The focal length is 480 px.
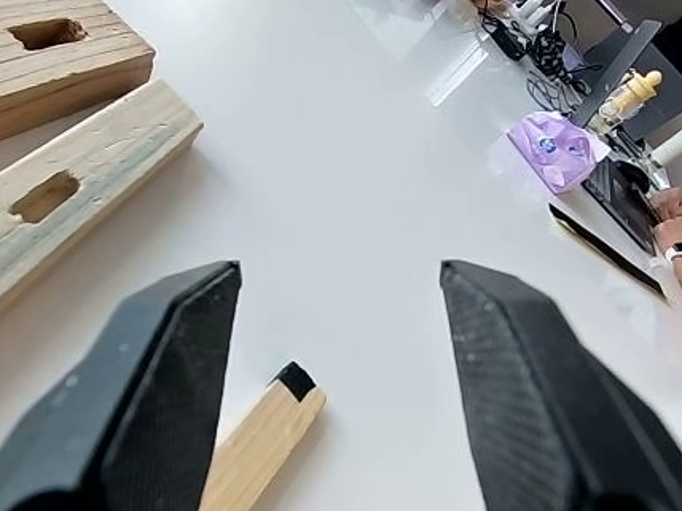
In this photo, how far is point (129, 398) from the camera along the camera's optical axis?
0.200ft

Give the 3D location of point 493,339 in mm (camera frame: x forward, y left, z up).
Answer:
(74, -23, -13)

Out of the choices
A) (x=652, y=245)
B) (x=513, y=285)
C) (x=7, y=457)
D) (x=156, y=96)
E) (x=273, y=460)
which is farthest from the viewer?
(x=652, y=245)

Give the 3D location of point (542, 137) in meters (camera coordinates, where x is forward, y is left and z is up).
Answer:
(0.656, -0.279, 0.163)

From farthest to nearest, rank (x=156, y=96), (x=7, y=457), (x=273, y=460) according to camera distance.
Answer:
1. (x=156, y=96)
2. (x=273, y=460)
3. (x=7, y=457)

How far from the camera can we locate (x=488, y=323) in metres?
0.076

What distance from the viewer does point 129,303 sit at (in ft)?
0.253

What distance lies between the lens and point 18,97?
0.659 feet

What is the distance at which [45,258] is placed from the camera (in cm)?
17.3

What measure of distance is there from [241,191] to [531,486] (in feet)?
0.793

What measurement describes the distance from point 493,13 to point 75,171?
3.989 ft

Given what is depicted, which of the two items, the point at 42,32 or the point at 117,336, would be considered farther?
the point at 42,32

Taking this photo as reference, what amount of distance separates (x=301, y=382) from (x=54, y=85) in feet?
0.557

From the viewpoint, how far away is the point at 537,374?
62mm

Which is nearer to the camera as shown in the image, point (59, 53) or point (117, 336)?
point (117, 336)

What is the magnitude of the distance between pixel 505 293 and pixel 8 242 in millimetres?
164

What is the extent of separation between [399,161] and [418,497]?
27.9cm

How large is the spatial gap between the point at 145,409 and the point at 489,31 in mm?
1169

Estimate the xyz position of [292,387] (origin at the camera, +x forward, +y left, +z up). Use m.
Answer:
(0.210, 0.021, -0.057)

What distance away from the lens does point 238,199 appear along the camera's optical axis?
27.4 centimetres

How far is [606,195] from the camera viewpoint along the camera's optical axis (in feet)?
2.671

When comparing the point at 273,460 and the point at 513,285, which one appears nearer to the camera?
the point at 513,285

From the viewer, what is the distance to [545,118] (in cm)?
66.7
